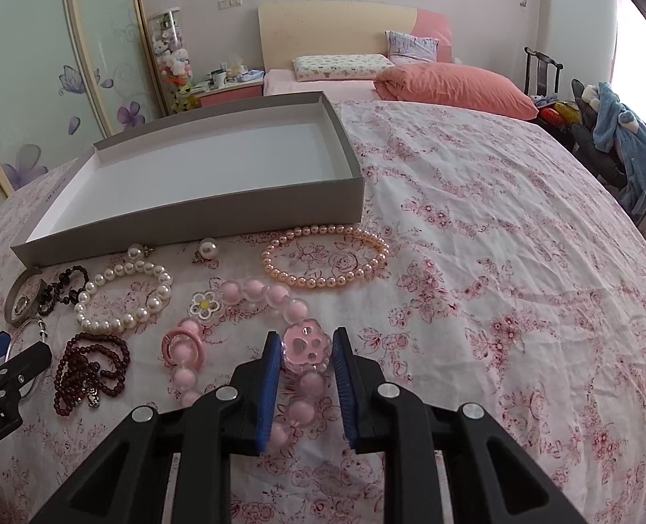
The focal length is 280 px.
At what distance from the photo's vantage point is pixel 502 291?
0.144 meters

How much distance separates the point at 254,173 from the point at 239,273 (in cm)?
10.7

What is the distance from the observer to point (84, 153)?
257 mm

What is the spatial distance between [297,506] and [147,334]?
4.64 inches

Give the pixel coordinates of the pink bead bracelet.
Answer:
[258, 292]

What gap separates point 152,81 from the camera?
5.126 feet

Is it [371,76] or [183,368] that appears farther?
[371,76]

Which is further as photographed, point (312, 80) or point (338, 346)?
point (312, 80)

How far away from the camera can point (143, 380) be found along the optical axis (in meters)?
0.113

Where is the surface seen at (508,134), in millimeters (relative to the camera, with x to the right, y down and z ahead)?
(273, -186, 313)

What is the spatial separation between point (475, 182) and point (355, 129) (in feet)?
0.464

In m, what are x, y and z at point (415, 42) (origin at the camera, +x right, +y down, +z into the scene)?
(0.718, -1.644, 1.538)

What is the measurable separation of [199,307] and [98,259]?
115 millimetres

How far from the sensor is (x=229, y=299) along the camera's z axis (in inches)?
5.73

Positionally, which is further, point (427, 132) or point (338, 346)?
point (427, 132)

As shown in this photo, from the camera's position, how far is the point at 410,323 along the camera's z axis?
135 mm

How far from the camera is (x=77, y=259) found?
0.170 meters

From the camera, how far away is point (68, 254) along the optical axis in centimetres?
16.1
